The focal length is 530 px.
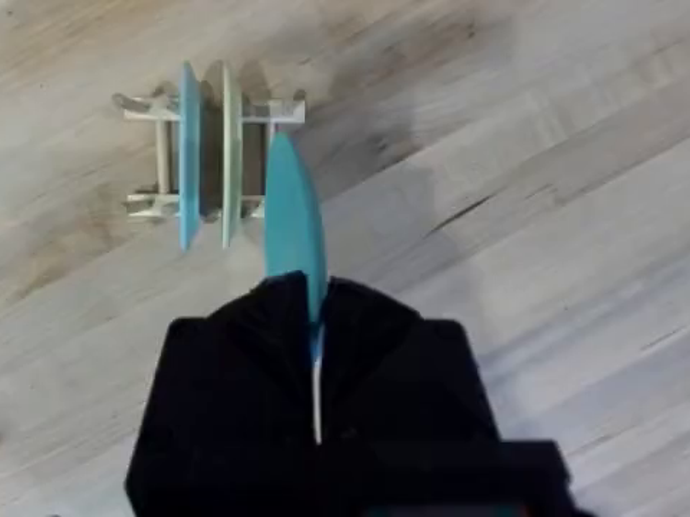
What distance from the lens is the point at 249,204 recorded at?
14.92 inches

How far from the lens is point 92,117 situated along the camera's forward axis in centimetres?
36.8

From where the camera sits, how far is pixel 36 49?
35.6cm

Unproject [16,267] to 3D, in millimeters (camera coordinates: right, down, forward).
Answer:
(-247, 7, 380)

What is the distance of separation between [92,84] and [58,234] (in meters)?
0.11

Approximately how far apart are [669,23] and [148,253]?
0.42 m

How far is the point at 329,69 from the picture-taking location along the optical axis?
381 mm

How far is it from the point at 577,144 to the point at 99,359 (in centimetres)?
40.3

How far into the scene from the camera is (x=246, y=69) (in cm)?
37.5

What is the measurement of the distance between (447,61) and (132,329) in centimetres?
31.2

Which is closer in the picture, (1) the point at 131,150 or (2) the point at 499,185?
(1) the point at 131,150

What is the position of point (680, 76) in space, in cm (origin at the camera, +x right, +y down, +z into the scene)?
(25.3, -13.8, 41.2)

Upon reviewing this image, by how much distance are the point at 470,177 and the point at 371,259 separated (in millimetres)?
98

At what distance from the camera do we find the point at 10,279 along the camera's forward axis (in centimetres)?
38.1

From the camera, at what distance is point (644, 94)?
0.41m

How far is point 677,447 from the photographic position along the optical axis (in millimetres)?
466

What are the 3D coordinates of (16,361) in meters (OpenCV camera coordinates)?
(-0.254, 0.080, 0.391)

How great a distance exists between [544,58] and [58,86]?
35.5 cm

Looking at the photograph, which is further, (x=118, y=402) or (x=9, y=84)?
(x=118, y=402)

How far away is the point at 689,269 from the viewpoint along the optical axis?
1.442 ft

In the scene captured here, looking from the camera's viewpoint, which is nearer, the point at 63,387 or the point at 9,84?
the point at 9,84
